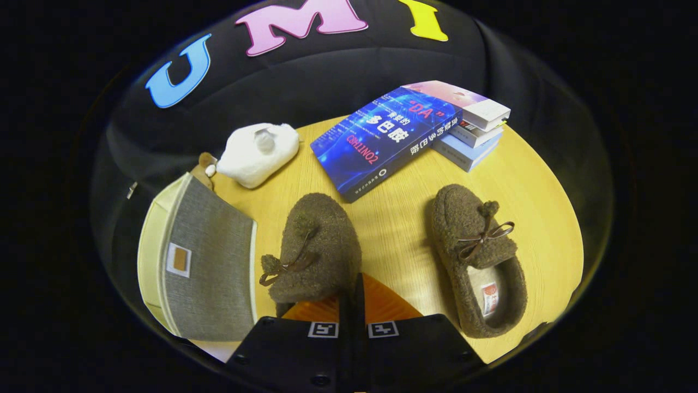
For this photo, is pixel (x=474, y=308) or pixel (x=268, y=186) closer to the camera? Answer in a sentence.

Comparing pixel (x=474, y=308) with pixel (x=268, y=186), the nearer to the camera is pixel (x=474, y=308).

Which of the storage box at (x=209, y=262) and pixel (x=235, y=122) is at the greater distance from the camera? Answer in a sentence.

Comparing pixel (x=235, y=122) and the storage box at (x=209, y=262), the more distant object is pixel (x=235, y=122).

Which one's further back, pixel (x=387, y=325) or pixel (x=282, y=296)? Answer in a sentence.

Comparing pixel (x=387, y=325) with pixel (x=282, y=296), the object at greater depth is pixel (x=282, y=296).

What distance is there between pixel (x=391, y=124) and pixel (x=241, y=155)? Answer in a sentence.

The estimated distance from pixel (x=241, y=155) to pixel (x=391, y=124) is 11.3 inches.

